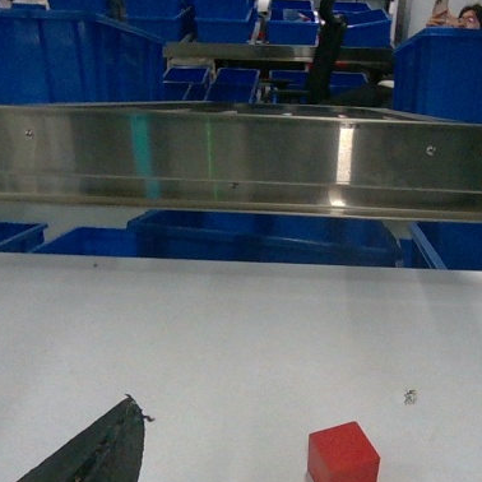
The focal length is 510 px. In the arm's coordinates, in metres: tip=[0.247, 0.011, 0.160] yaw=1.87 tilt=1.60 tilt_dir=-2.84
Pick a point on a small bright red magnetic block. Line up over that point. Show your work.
Small bright red magnetic block: at (344, 463)
Going straight down, the gripper lands: below the image
Offset right in the image ≈ 0.015 m
Offset up in the image ≈ 0.151 m
Image right, in the arm's axes = (cos(yaw), sin(yaw)) = (cos(1.87), sin(1.87)) = (-0.295, 0.956)
Image up, in the arm's axes = (-sin(yaw), cos(yaw)) = (-0.956, -0.295)
Move = offset right × image right + offset up × image up = 0.015 × (-0.295, 0.956) + 0.151 × (-0.956, -0.295) = (-0.149, -0.030) m
New position = tip + move = (0.247, 0.011) + (-0.149, -0.030) = (0.098, -0.019) m
Distance to move = √((-0.149)² + (-0.030)²) = 0.152 m
Lined up already (within 0.02 m)? 0.152 ≥ 0.02, so no
